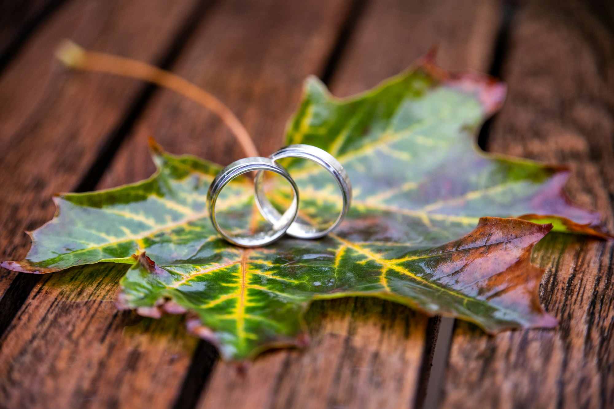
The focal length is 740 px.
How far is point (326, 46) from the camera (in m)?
0.25
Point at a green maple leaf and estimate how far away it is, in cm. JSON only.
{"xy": [367, 250], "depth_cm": 16.5}
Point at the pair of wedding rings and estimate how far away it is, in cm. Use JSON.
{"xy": [268, 207], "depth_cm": 18.0}
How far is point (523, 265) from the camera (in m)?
0.15
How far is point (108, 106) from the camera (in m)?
0.23
